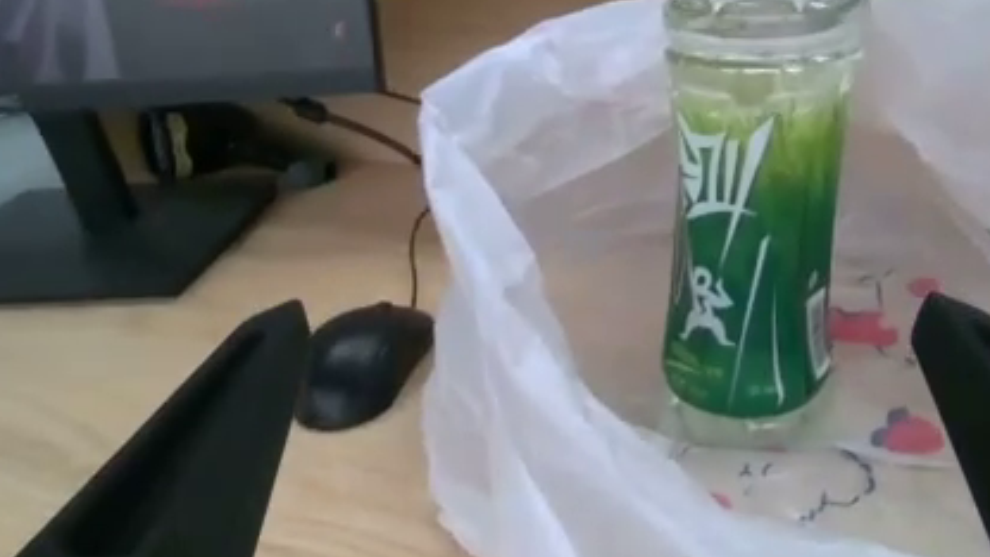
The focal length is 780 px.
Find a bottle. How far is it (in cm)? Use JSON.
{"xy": [757, 210], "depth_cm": 27.9}
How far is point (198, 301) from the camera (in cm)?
50.2
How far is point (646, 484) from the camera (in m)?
0.253
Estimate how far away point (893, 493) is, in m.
0.312
